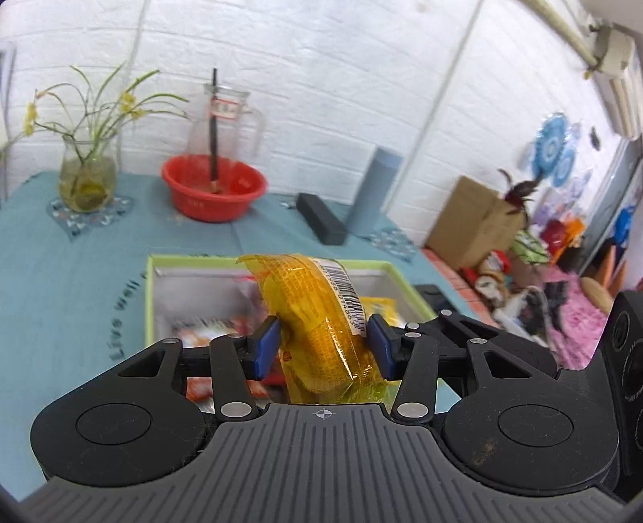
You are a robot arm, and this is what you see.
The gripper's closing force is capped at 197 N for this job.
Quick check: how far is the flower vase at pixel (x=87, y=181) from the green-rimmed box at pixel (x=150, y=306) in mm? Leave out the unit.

319

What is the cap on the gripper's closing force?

The closing force is capped at 197 N.

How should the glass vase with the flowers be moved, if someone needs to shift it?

Hold it steady with a gentle grip and keep it upright so it doesn't tip or break.

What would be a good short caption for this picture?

Gripper holding a yellow snack packet

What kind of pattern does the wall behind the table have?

It has a white-painted brick pattern.

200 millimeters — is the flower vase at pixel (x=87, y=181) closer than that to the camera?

No.

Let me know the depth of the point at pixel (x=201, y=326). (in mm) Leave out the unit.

252

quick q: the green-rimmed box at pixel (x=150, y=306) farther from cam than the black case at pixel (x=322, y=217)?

No.

